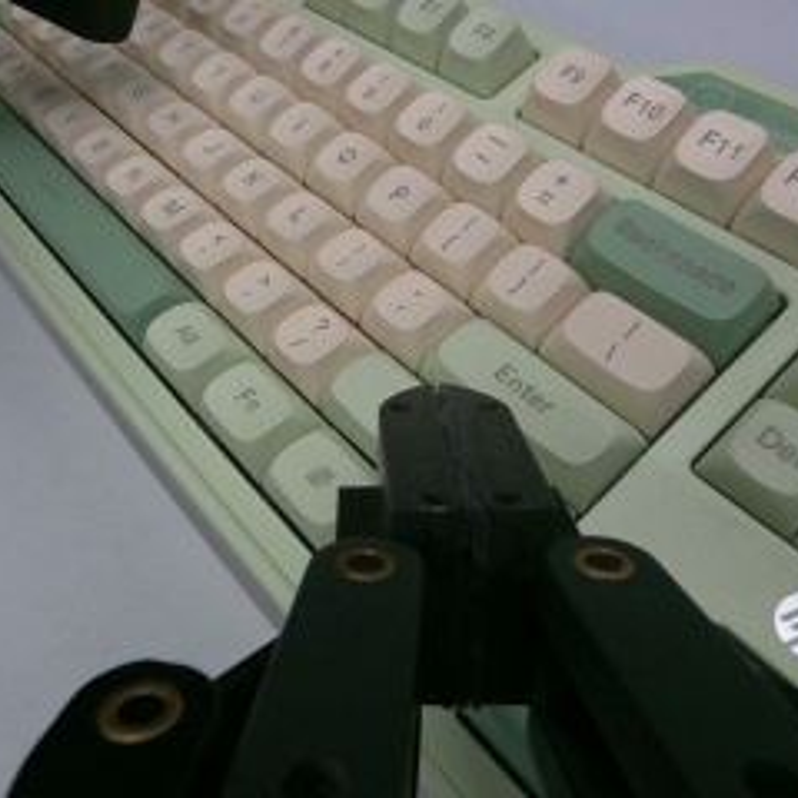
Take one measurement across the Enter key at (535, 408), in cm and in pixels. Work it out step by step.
True size: about 4.0 cm
Edges: (452, 336), (615, 477)
Size in the image = sqrt((615 - 452)^2 + (477 - 336)^2) = 216 px
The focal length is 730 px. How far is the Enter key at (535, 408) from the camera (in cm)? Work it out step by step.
Distance from the camera = focal length * true size / size in the image = 730 * 4.0 / 216 = 13.5 cm
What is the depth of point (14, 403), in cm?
19.1
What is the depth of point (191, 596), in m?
0.153
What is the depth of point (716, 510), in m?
0.118
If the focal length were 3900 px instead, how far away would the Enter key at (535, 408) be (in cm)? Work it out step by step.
Distance from the camera = focal length * true size / size in the image = 3900 * 4.0 / 216 = 72.2 cm
